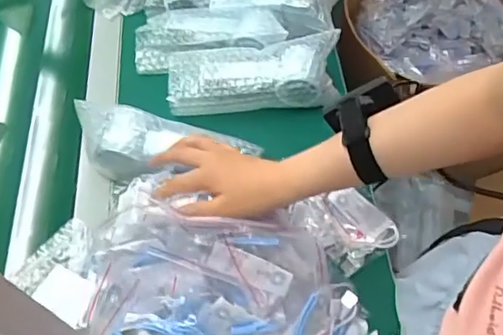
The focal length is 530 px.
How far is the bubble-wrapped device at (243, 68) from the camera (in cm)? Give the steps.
Endpoints: (167, 87), (327, 72)
True size ≈ 20.1 cm
Apparent size = √((327 − 167)² + (87 − 72)²) = 161 px
Depth = focal length × true size ÷ apparent size = 530 × 20.1 ÷ 161 = 66.2 cm
